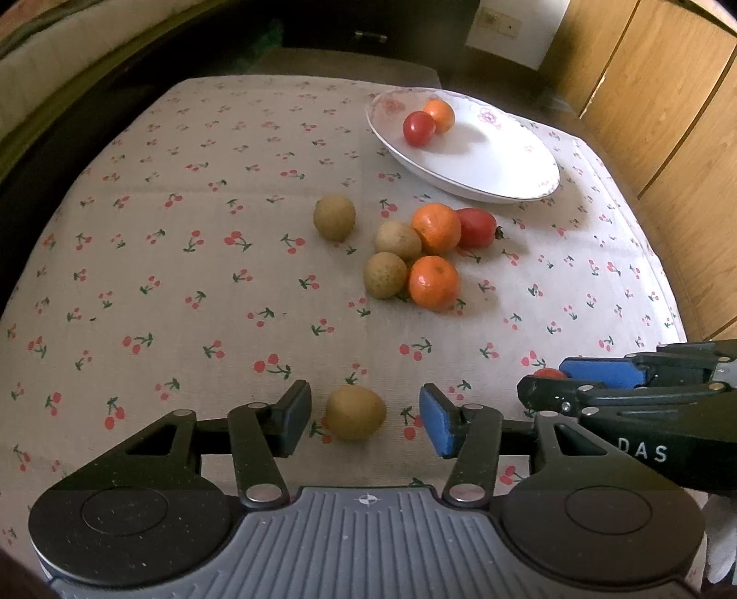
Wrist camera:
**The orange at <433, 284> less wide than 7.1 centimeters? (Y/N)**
Y.

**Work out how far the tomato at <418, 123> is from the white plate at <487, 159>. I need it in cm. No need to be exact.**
8 centimeters.

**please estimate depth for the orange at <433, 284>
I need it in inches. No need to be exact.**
8 inches.

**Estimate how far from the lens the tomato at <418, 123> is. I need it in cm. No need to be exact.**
27 centimeters.

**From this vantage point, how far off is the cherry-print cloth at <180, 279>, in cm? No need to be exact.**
19 centimeters.

